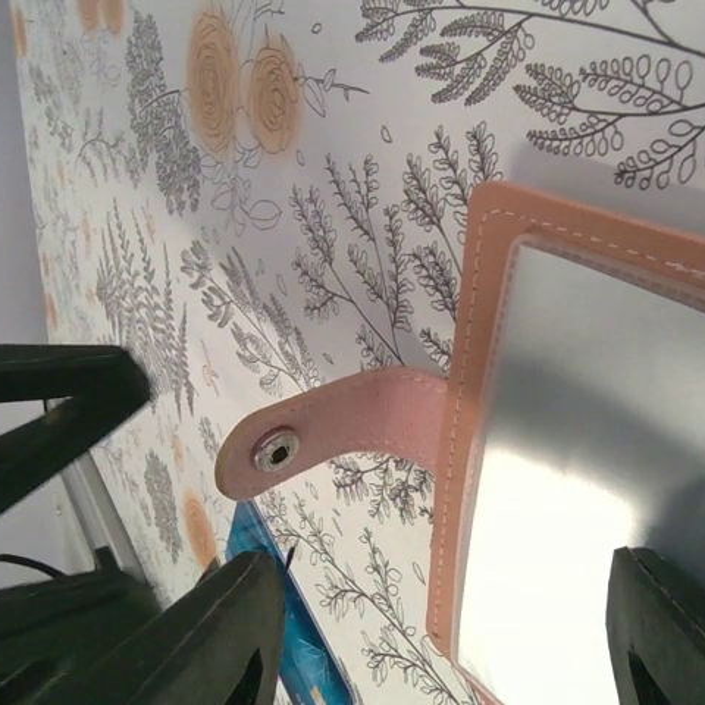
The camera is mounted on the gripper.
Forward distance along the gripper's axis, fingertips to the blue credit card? approx. 72 millimetres
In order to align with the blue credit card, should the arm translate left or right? left
